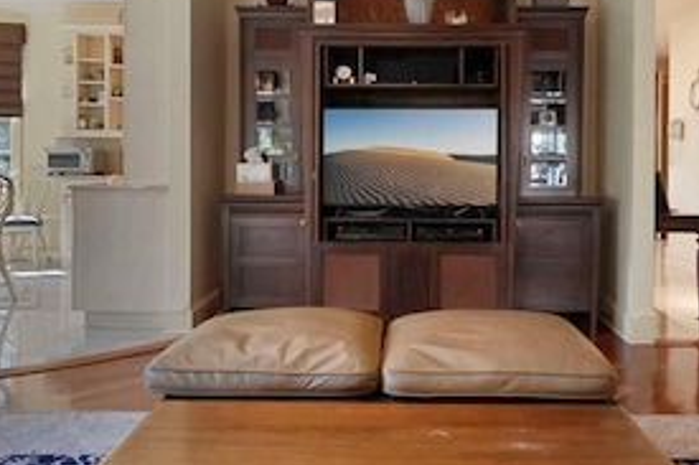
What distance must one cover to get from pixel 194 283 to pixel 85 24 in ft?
13.9

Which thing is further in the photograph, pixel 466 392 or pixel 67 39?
pixel 67 39

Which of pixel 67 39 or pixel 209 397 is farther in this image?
pixel 67 39

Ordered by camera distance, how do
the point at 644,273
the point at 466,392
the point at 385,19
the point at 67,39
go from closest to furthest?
the point at 466,392, the point at 644,273, the point at 385,19, the point at 67,39

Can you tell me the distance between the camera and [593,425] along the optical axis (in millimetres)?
1622

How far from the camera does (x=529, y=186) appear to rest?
4.63m

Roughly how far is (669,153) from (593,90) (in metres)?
3.17

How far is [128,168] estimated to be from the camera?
469cm

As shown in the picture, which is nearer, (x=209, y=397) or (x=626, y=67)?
(x=209, y=397)

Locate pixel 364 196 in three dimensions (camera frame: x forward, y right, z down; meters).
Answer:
(4.71, 0.12, -0.25)

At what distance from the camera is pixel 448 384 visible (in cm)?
180

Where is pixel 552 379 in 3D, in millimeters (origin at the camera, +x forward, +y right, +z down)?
(1769, 522, 370)

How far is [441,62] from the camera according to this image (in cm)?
469

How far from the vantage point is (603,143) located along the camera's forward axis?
15.4 ft

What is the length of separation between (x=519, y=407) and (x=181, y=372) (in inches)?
34.1

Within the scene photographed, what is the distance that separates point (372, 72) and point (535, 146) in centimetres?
123

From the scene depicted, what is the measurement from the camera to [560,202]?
4.36m

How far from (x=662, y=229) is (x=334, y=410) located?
3133 mm

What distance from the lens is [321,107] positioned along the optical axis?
457 centimetres

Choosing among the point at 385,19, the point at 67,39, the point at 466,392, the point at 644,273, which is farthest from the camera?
the point at 67,39

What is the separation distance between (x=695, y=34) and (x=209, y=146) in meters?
4.89

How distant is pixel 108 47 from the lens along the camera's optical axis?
288 inches

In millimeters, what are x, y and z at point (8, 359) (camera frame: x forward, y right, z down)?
(3770, -1737, 637)
